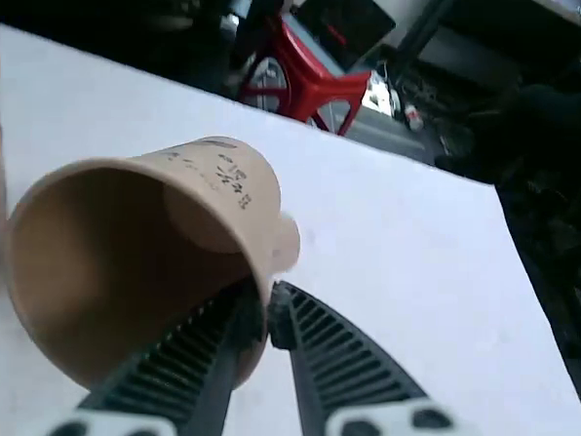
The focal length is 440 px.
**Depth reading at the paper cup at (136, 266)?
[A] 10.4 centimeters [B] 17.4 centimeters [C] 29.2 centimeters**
B

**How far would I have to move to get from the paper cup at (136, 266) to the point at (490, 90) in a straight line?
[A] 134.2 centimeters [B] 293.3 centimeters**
B

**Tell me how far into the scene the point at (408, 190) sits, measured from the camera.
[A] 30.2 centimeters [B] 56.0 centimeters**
B

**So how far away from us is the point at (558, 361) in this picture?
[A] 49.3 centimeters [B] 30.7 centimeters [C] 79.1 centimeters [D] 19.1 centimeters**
A

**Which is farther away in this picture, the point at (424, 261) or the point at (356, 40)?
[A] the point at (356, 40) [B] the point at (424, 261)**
A

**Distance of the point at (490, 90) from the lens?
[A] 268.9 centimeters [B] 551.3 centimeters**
A

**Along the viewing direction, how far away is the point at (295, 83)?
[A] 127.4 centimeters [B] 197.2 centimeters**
A

